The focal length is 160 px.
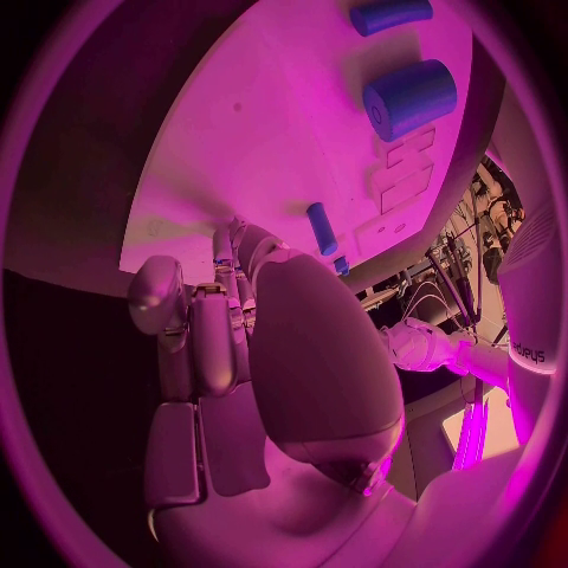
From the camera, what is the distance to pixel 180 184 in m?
0.093

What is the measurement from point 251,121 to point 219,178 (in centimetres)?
4.1

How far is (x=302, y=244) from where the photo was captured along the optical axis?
208mm

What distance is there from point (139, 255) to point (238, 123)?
5.75 inches

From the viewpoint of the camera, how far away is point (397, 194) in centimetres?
13.3

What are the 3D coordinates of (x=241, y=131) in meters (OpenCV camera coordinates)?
(-0.023, -0.075, 0.079)

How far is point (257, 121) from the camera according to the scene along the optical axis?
3.00 inches

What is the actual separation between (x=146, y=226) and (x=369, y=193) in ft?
0.744

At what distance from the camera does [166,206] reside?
4.02 inches

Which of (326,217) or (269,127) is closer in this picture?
(269,127)

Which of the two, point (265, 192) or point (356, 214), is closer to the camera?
point (265, 192)

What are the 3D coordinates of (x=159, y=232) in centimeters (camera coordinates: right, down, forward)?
(-11.2, -3.8, 11.9)

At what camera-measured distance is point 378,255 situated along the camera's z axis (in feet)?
1.115

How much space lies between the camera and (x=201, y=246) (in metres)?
0.157

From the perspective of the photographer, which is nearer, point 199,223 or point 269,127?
point 269,127

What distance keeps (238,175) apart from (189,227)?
63 millimetres

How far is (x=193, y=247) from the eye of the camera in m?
0.154

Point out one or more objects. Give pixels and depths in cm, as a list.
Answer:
- peg [321,228]: 13.0 cm
